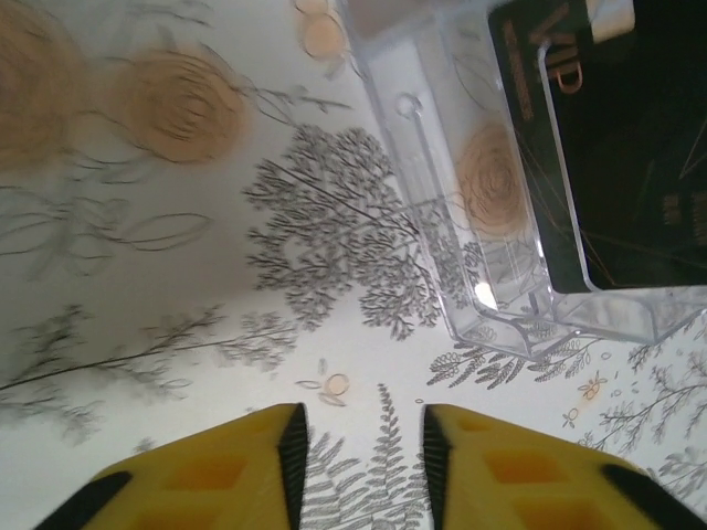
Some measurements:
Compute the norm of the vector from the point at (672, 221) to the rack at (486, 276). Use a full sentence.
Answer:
The direct distance between the point at (672, 221) and the rack at (486, 276) works out to 2.4 inches.
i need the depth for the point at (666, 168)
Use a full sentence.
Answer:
From the lens, the point at (666, 168) is about 4.1 inches away.
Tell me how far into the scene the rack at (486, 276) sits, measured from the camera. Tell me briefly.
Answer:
The depth of the rack at (486, 276) is 6.2 inches.
